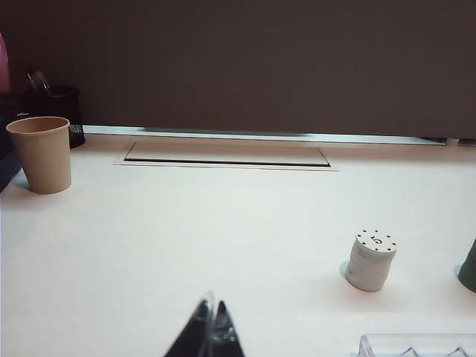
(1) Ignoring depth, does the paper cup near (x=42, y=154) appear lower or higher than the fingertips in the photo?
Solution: higher
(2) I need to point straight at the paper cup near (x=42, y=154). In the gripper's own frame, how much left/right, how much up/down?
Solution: 26.1 centimetres to the left and 11.0 centimetres down
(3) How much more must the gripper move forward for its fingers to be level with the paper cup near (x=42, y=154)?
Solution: 34.3 centimetres
